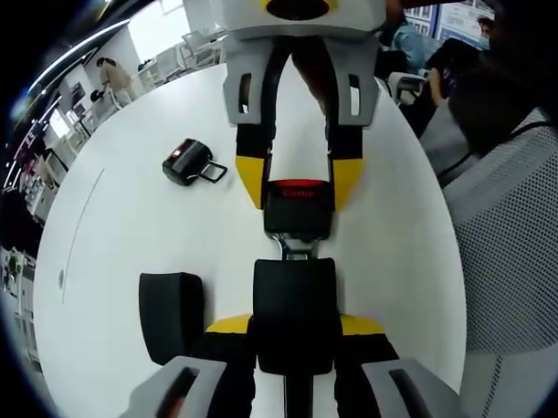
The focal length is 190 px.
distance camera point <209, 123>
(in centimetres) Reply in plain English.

Roughly 26.5 centimetres from the viewpoint.

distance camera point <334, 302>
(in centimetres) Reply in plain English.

Roughly 9.7 centimetres from the viewpoint.

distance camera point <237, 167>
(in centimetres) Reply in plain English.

Roughly 14.0 centimetres from the viewpoint.

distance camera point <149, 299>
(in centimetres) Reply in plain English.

Roughly 11.2 centimetres from the viewpoint.

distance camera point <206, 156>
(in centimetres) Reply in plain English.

Roughly 20.1 centimetres from the viewpoint.

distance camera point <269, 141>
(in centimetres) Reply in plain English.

Roughly 13.5 centimetres from the viewpoint.

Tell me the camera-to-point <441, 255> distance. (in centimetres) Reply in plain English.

12.6 centimetres.

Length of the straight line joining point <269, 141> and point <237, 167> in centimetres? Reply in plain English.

Straight line: 3.1 centimetres.

